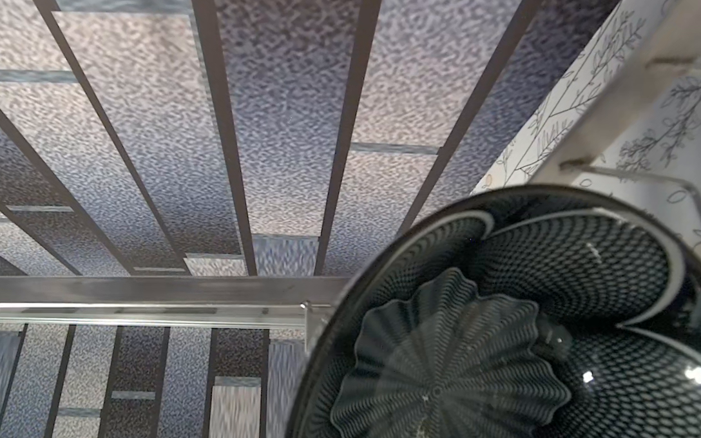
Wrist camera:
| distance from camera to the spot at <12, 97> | 28.0 cm |
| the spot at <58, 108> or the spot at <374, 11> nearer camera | the spot at <374, 11> |
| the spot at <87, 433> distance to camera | 61.8 cm |
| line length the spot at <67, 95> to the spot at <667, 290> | 33.8 cm |
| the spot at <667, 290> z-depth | 11.8 cm |
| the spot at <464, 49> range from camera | 27.7 cm |
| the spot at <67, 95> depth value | 28.4 cm |
